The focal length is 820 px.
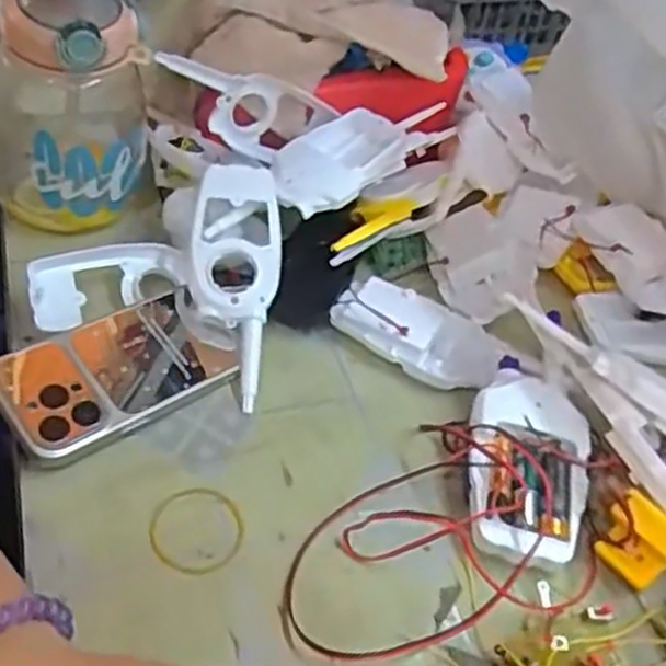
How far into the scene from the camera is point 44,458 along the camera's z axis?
43.0cm

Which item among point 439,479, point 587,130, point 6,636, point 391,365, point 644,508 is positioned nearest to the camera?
point 6,636

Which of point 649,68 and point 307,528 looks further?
point 649,68

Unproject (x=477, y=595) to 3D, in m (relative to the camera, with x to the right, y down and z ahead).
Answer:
(0.072, 0.131, 0.427)

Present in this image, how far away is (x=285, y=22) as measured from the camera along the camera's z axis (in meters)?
0.57

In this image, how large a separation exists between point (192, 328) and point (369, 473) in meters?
0.15

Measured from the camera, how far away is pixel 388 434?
1.599ft

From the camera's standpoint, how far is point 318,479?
45.9 cm

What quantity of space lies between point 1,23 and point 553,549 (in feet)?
1.43

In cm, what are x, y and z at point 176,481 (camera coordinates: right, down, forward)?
(-8.4, 8.0, 44.5)

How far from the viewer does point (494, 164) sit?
62.5 centimetres

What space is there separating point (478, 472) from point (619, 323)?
187mm

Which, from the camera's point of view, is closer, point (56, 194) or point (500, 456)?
point (500, 456)

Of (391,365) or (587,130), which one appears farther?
(587,130)

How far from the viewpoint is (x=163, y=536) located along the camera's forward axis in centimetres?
42.3

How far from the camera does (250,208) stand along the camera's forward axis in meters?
0.54

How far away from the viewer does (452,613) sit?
16.47 inches

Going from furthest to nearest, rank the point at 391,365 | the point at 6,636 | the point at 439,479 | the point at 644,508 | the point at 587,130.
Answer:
the point at 587,130 > the point at 391,365 > the point at 439,479 > the point at 644,508 > the point at 6,636

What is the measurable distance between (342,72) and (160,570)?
376mm

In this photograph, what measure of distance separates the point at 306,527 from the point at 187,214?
0.22 meters

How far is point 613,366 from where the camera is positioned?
1.547 feet

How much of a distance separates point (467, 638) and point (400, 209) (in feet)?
0.95

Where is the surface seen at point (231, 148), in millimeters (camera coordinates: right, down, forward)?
(-75, -137, 596)
